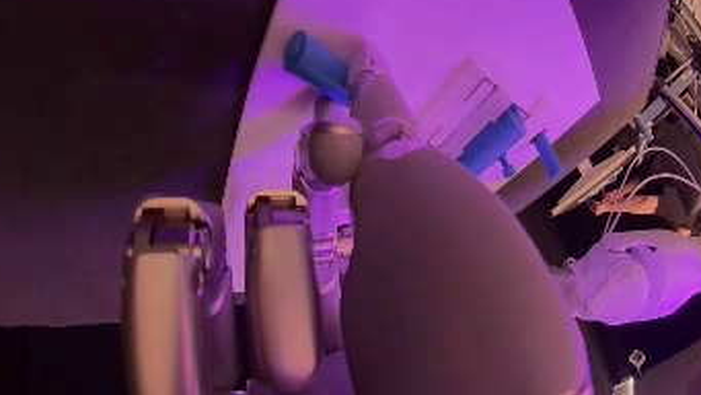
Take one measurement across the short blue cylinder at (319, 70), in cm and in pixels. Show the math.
Real size ~ 1.4 cm
Edge pixels: (309, 84), (332, 53)
Size in the image = sqrt((332 - 309)**2 + (84 - 53)**2) = 39 px
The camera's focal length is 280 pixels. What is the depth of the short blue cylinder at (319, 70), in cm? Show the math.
Depth = focal length * real size / size in the image = 280 * 1.4 / 39 = 10.1 cm
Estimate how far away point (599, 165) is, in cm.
127.8
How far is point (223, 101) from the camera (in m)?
0.113
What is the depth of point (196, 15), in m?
0.080
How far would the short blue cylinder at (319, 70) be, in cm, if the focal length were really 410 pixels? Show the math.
Depth = focal length * real size / size in the image = 410 * 1.4 / 39 = 14.7 cm
